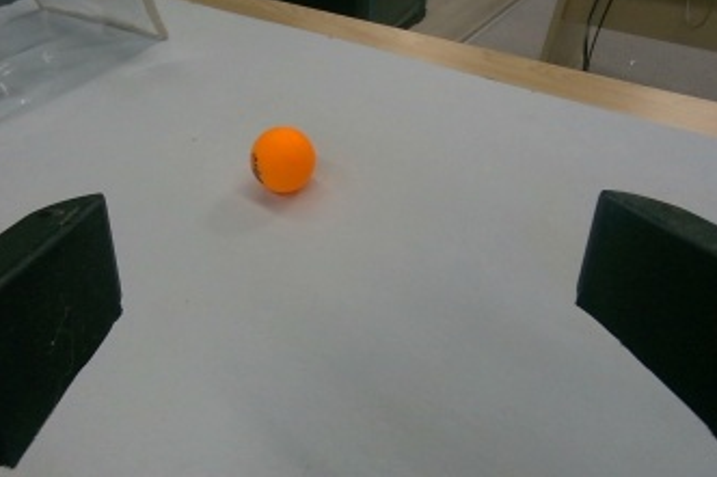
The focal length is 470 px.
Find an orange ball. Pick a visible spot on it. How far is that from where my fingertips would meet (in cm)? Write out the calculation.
Where the fingertips would meet: pixel (351, 245), depth ≈ 11.2 cm
Orange ball: pixel (281, 150), depth ≈ 27.4 cm
Forward = object depth - fingertip depth = 27.4 - 11.2 = 16.2 cm
Right of the fingertips ≈ -2.8 cm
Down from the fingertips ≈ -4.6 cm
Total distance = sqrt(forward^2 + right^2 + down^2) = sqrt(16.2^2 + (-2.8)^2 + (-4.6)^2) = 17.1 cm
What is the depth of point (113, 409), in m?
0.199
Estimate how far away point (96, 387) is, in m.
0.206
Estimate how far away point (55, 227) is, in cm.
7.3
